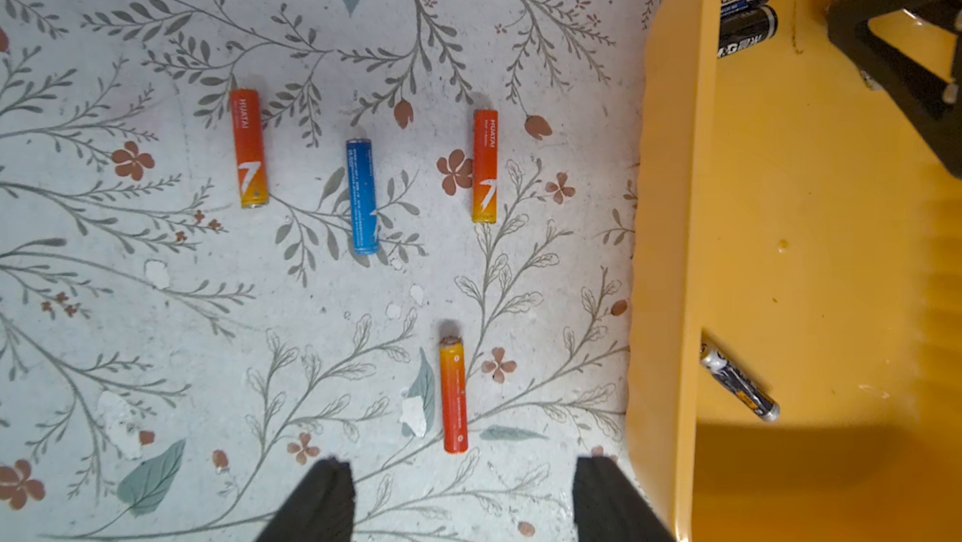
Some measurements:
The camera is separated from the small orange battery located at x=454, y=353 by 19.7cm.
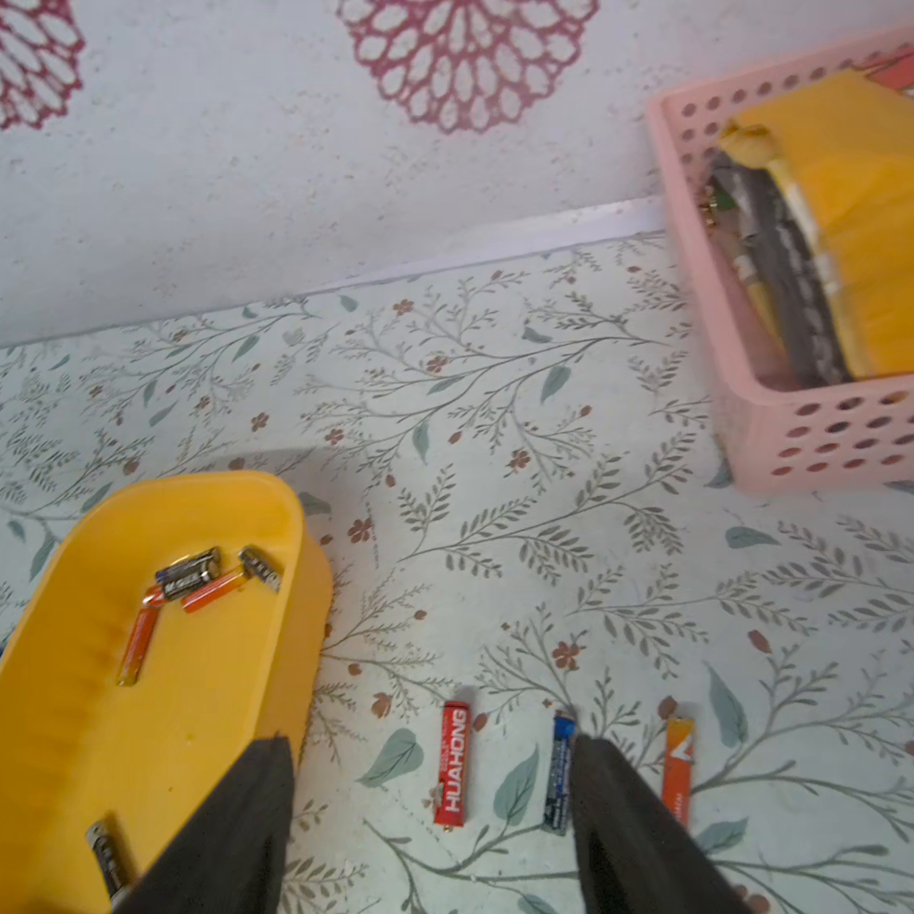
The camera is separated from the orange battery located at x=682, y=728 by 22.5cm.
